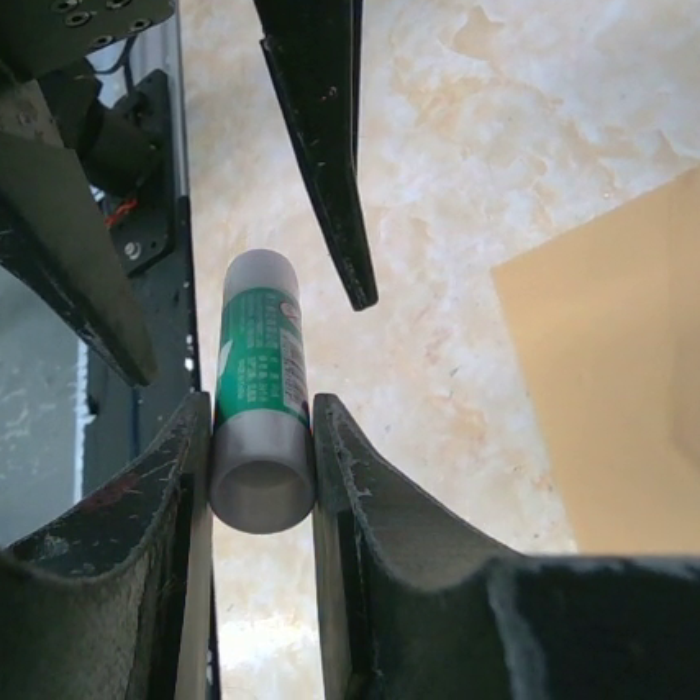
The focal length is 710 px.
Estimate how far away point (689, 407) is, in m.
0.280
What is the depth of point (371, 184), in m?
0.433
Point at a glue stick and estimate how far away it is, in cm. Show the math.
Location: (263, 389)
Opposite edges: (215, 391), (307, 391)
Apparent size = 307 - 215 = 92 px
Physical size ≈ 1.8 cm
Depth = focal length * physical size / apparent size = 710 * 1.8 / 92 = 13.9 cm
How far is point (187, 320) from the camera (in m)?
0.504
